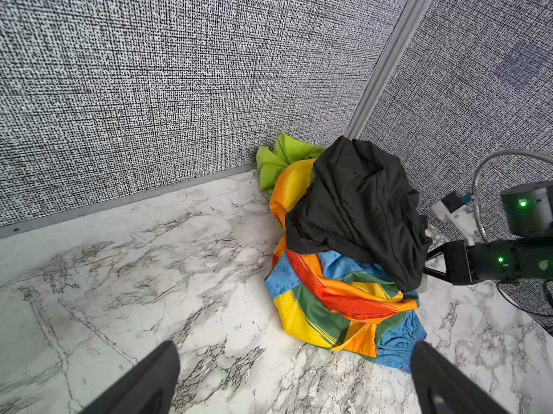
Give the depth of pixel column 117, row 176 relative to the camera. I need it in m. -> 0.454
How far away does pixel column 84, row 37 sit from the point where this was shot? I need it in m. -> 0.325
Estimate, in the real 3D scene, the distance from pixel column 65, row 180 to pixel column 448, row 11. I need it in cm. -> 84.0
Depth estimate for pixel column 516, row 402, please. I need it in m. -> 0.381
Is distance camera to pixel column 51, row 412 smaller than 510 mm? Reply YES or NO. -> YES.
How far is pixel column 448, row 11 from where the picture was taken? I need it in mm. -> 553
